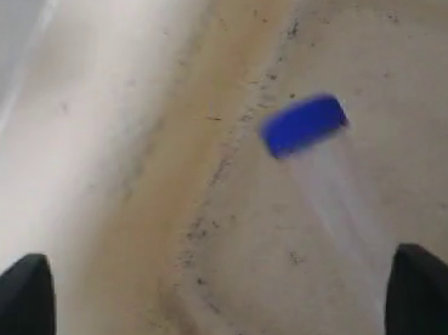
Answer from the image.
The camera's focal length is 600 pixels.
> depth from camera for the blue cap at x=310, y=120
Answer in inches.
12.3 inches.
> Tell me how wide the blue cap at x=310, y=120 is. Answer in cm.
2.4 centimeters.
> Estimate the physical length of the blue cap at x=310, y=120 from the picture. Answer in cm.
4.5 centimeters.
